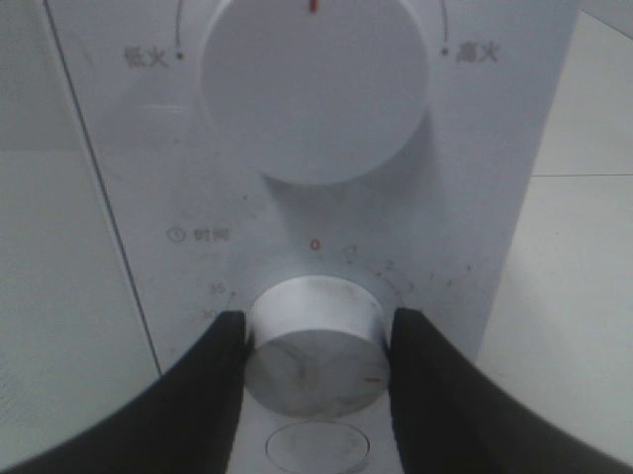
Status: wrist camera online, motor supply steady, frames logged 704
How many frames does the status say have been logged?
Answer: 704 frames
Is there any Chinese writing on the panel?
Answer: Yes, there are Chinese characters printed on the panel.
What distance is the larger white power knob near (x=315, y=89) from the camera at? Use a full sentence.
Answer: The camera is separated from the larger white power knob near (x=315, y=89) by 8.2 centimeters.
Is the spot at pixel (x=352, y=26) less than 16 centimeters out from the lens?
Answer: yes
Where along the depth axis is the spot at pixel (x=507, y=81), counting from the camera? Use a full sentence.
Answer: Looking through the camera, the spot at pixel (x=507, y=81) is about 10.1 centimeters away.
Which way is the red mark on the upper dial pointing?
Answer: The red mark is pointing straight up.
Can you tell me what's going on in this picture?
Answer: Two dark gripper fingers are positioned around the lower knob of a pale control panel that looks like a microwave's, with another round dial above it.
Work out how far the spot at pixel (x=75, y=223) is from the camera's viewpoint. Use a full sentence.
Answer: The spot at pixel (x=75, y=223) lies at roughly 12.4 centimeters from the camera.
